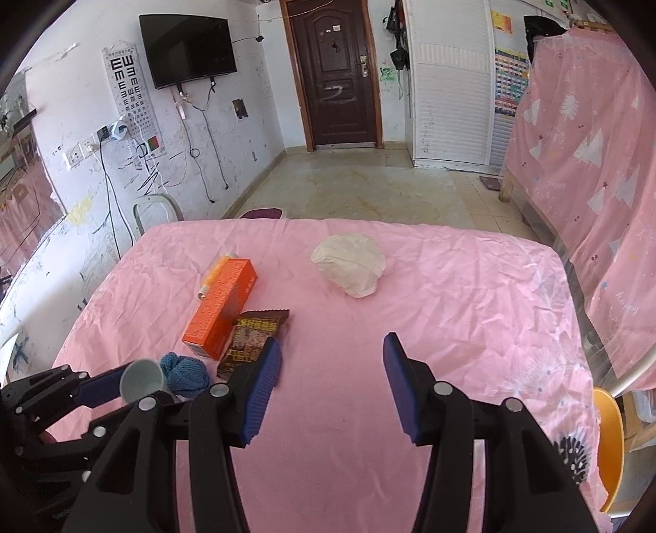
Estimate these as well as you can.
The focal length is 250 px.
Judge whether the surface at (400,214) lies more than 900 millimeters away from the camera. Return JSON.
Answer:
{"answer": true}
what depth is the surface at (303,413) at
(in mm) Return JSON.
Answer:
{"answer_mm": 139}
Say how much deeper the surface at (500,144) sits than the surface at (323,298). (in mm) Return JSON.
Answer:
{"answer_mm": 1521}
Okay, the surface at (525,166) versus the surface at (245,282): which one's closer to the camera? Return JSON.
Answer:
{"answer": "surface at (245,282)"}
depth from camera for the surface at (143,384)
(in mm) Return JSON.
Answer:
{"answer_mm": 118}
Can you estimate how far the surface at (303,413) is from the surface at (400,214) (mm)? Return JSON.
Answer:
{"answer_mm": 1625}
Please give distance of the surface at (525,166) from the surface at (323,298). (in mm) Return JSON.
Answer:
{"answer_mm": 1785}
